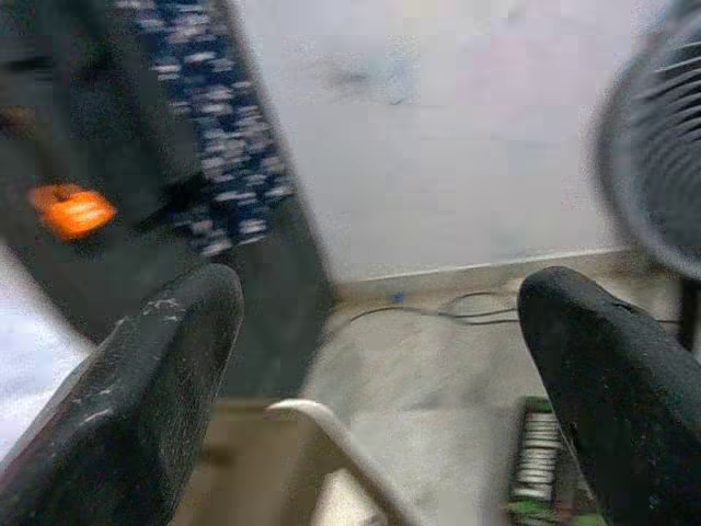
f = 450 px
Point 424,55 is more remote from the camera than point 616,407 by 1.00 meters.
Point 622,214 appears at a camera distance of 0.41 meters.
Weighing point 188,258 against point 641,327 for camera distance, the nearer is point 641,327.
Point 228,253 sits 0.98 meters from the camera.
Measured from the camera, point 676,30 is 0.36 meters away.
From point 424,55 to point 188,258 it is 0.72 meters.
